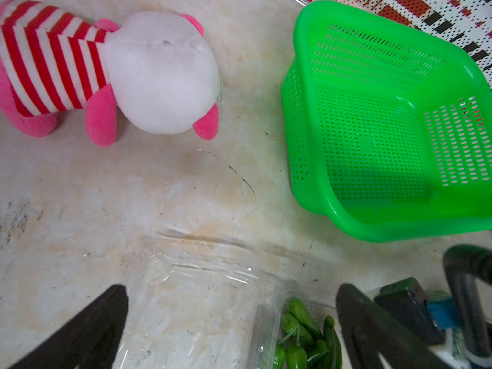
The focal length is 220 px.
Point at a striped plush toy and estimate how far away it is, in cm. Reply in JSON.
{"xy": [59, 64], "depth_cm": 17.2}
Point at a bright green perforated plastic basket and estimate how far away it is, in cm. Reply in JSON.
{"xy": [405, 164], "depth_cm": 38.8}
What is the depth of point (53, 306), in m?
0.193
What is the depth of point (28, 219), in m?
0.200
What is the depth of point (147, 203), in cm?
23.7
